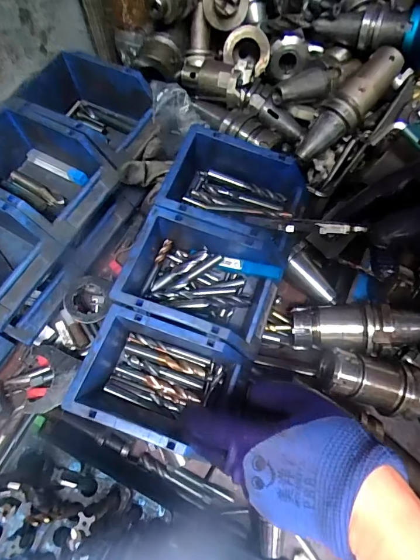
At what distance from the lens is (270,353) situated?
44.5 centimetres

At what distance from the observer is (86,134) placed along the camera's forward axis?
15.52 inches

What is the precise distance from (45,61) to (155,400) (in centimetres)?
42.3

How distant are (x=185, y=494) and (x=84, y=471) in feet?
0.351

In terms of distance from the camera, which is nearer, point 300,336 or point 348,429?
point 348,429

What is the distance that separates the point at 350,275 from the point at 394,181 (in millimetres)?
183

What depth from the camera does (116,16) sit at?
1.527ft

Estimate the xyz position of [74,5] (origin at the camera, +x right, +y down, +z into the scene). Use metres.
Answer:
(-0.161, -0.326, 0.437)

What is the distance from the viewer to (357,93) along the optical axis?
459mm

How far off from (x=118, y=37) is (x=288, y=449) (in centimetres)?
52.6

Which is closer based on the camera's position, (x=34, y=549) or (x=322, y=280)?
(x=34, y=549)

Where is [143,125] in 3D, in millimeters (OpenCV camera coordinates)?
(-80, -184, 440)

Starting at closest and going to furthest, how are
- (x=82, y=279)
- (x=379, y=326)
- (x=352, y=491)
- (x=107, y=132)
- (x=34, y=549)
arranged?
(x=352, y=491) < (x=34, y=549) < (x=379, y=326) < (x=82, y=279) < (x=107, y=132)

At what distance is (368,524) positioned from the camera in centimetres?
21.5

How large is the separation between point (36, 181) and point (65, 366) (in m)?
0.230

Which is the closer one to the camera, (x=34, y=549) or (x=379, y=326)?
(x=34, y=549)

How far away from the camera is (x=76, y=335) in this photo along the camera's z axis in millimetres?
442

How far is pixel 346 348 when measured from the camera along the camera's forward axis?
399 mm

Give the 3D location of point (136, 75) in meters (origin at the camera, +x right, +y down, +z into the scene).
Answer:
(-0.086, -0.237, 0.426)

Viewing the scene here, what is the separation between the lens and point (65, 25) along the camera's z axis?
44.6 centimetres

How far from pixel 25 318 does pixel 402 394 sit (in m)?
0.415

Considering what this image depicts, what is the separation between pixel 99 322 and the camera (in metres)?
0.441

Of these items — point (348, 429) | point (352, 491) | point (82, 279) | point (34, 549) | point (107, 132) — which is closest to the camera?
point (352, 491)
